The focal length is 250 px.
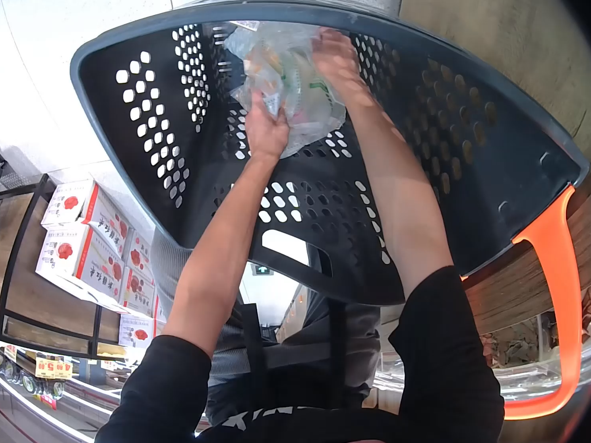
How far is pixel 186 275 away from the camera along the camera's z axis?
0.903ft

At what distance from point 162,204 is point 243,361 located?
0.317 m

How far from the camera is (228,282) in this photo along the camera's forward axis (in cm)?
29.9

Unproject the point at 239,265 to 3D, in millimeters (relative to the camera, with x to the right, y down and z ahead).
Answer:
(-75, 60, 324)

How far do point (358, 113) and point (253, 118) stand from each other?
181 millimetres

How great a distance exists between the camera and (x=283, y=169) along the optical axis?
0.512 m

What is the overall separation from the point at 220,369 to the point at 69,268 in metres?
0.829

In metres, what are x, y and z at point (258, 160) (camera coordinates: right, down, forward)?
(-0.058, -0.099, 0.384)

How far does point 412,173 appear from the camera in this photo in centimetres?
26.4

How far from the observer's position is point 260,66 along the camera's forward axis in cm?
35.4

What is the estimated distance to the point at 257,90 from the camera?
1.241ft

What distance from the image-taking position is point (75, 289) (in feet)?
3.120

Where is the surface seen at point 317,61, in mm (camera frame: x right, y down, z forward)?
(47, -262, 341)

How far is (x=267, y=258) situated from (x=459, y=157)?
13.57 inches

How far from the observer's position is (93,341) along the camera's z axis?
1.057 metres

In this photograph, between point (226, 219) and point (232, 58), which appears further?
point (232, 58)

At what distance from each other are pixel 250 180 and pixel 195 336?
0.768ft

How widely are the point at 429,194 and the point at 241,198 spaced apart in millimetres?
252

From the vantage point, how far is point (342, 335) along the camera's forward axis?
0.423 meters
